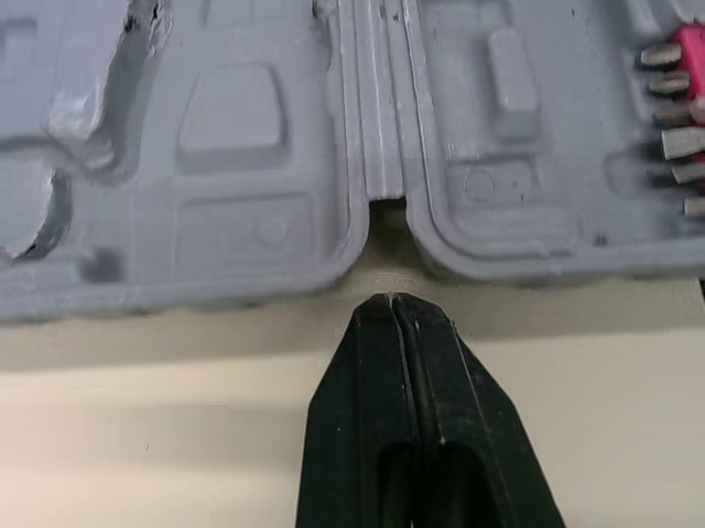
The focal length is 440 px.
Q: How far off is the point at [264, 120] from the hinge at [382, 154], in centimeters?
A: Roughly 3.3 centimeters in a straight line.
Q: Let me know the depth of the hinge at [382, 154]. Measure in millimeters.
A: Roughly 96 millimeters from the viewpoint.
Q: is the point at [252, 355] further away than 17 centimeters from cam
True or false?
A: false
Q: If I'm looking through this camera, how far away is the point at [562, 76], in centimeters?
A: Depth: 10.9 centimeters.
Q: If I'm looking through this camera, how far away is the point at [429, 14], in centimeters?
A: The point at [429, 14] sits about 11.2 centimeters away.
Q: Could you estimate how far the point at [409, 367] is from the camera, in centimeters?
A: It's 6.9 centimeters away.
